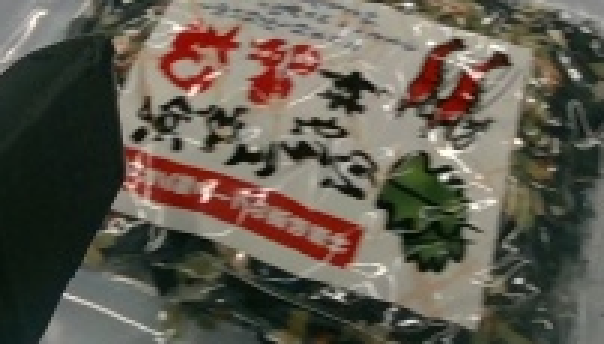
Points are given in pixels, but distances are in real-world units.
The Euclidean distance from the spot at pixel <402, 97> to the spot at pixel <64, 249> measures 0.134 meters.
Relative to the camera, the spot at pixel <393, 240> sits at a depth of 0.176 meters.
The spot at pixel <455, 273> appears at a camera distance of 0.171 meters.
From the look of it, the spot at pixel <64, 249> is 0.086 meters from the camera.
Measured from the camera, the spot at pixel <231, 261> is 0.172 meters away.
